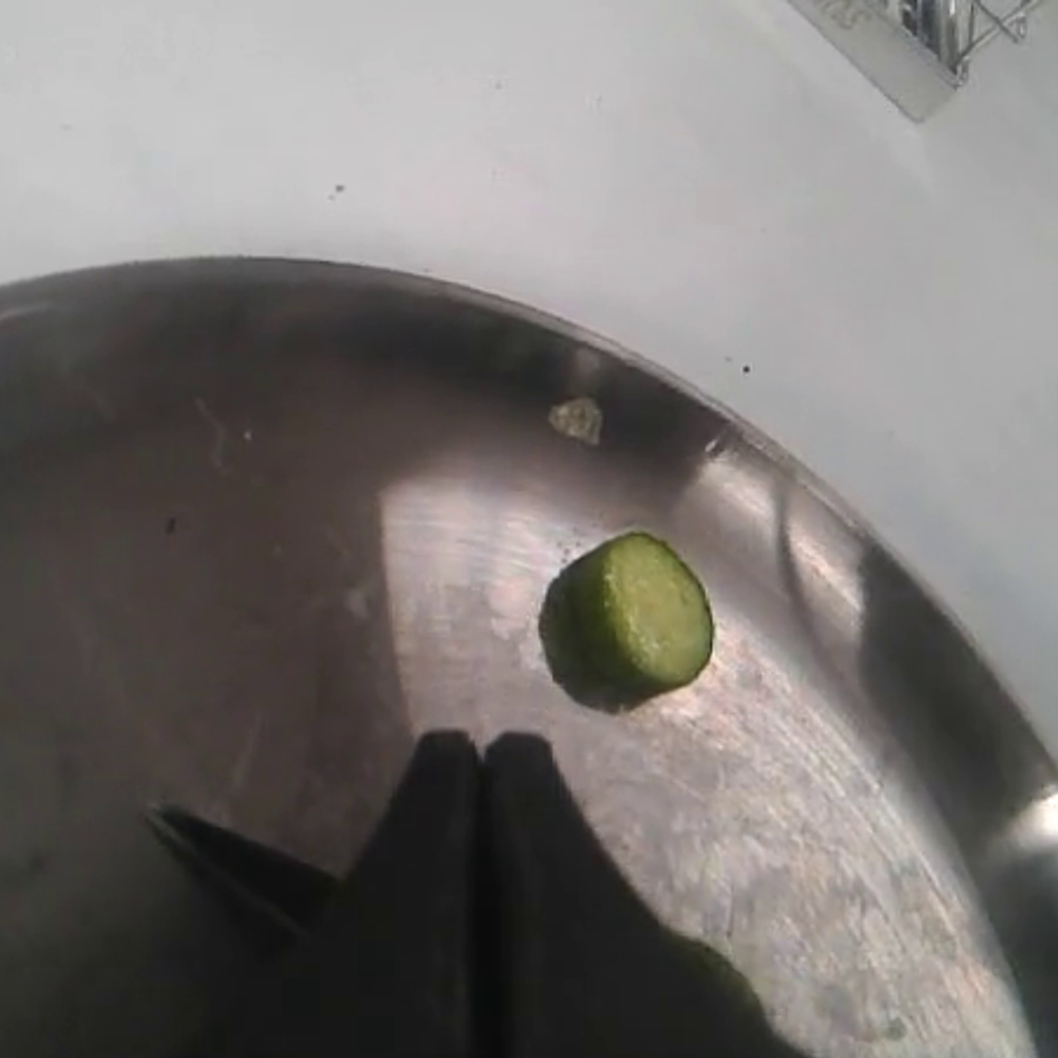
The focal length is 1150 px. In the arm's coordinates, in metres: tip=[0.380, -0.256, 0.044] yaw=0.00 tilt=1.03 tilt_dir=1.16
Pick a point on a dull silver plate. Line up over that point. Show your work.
Dull silver plate: at (85, 546)
Going straight down, the gripper lands at: (379, 865)
Gap right in the picture ≈ -0.040 m
Gap up in the picture ≈ 0.030 m
Picture right, in the arm's axes = (cos(yaw), sin(yaw)) = (cos(0.00), sin(0.00)) = (1.000, 0.000)
Picture up, in the arm's axes = (-sin(yaw), cos(yaw)) = (0.000, 1.000)
Move = gap right × picture right + gap up × picture up = -0.040 × (1.000, 0.000) + 0.030 × (0.000, 1.000) = (-0.040, 0.030) m
Target = tip + move = (0.380, -0.256) + (-0.040, 0.030) = (0.340, -0.226) m
Length of the move = √((-0.040)² + 0.030²) = 0.050 m
Lined up to begin with (within 0.02 m)? 0.050 ≥ 0.02, so no
